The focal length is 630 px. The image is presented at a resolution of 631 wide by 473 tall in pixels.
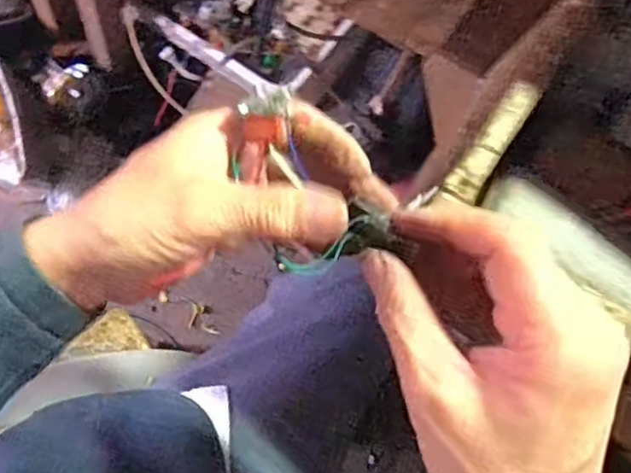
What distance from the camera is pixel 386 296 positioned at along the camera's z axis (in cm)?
28.4

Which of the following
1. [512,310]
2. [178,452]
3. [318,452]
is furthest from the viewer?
[318,452]

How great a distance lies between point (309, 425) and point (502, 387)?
0.974 ft

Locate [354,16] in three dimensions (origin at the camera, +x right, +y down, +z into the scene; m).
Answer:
(0.026, -0.164, 0.474)

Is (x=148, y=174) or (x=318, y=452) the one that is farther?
(x=318, y=452)

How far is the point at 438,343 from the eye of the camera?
271 millimetres

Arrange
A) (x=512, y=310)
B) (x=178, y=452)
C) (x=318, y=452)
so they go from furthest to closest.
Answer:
(x=318, y=452) > (x=178, y=452) > (x=512, y=310)

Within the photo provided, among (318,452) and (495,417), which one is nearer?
(495,417)

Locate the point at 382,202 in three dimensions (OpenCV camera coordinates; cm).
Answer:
(2.9, -1.7, 31.7)

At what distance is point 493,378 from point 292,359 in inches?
11.36

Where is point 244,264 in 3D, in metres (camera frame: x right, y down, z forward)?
(-0.126, 0.044, 1.079)

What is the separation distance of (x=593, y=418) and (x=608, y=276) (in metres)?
0.160

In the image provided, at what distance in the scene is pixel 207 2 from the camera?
794 mm

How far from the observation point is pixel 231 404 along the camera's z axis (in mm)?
506

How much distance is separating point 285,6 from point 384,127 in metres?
0.199

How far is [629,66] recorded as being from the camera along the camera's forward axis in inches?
17.57

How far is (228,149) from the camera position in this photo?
0.938ft

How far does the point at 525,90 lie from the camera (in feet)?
1.184

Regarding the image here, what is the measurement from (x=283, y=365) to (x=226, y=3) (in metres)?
0.488

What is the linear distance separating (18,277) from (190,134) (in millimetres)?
103

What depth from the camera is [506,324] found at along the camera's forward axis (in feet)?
0.849

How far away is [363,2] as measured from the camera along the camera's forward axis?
46.0 centimetres
